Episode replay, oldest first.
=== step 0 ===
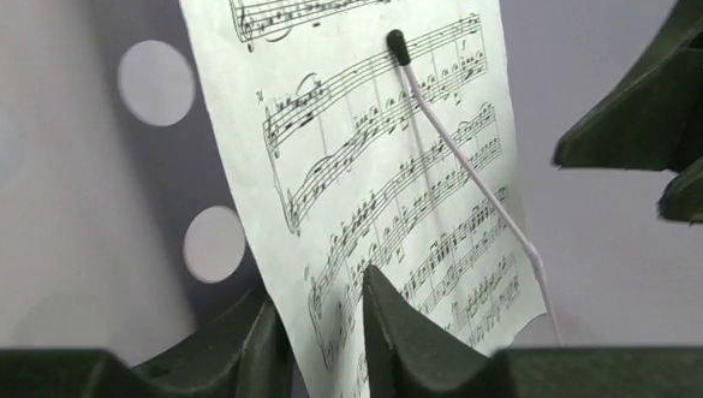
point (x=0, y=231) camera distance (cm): 9.7
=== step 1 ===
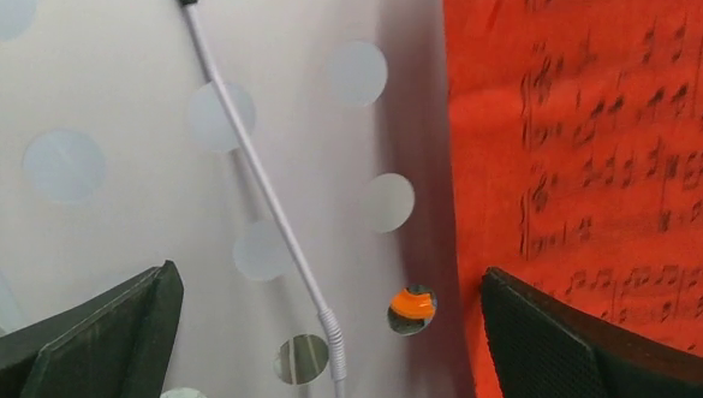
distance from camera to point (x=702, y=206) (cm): 15.5
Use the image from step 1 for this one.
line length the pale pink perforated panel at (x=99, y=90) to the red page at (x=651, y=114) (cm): 14.4
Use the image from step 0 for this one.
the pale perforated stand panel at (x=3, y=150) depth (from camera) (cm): 9.7
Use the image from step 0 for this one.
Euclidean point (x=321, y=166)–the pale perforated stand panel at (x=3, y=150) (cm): 8.0
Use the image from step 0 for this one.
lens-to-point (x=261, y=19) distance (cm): 12.8
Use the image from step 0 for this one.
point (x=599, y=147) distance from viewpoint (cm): 24.0
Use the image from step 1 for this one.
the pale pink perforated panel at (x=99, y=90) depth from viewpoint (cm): 12.7
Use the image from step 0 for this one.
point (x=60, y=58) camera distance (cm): 10.5
